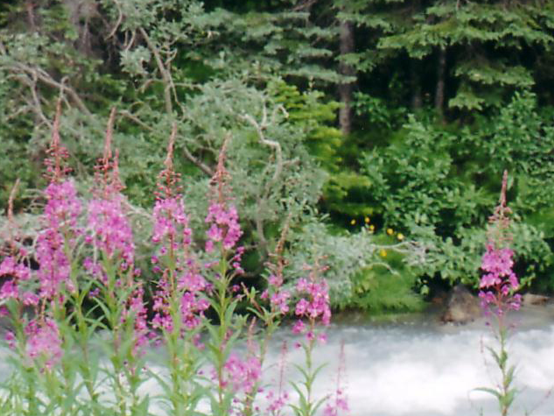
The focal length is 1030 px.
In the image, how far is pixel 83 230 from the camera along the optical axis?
455cm

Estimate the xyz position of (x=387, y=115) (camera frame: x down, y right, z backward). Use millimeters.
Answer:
(-1074, 1288, -11895)

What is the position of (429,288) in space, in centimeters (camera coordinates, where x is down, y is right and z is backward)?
(82, 156, -1038)

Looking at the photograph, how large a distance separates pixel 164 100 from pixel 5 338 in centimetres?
734

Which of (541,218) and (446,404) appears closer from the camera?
(446,404)

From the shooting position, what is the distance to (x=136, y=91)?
10.4 m

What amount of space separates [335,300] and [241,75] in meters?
2.54

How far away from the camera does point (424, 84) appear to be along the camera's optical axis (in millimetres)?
12436

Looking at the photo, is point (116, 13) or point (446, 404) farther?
point (116, 13)

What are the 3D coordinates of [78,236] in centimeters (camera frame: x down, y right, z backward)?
(12, -83, -439)

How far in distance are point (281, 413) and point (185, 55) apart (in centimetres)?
804

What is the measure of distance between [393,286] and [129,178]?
9.02 ft

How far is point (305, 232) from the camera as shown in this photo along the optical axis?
30.4 ft

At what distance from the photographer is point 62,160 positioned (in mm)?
4220

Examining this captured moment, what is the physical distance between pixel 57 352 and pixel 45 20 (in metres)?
7.79

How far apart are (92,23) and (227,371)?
859 centimetres

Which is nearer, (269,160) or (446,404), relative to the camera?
(446,404)

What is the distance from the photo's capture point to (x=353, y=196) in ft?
37.4

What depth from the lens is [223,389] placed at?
3.35 metres

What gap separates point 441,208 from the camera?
1111 centimetres

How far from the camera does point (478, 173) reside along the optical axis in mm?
11627
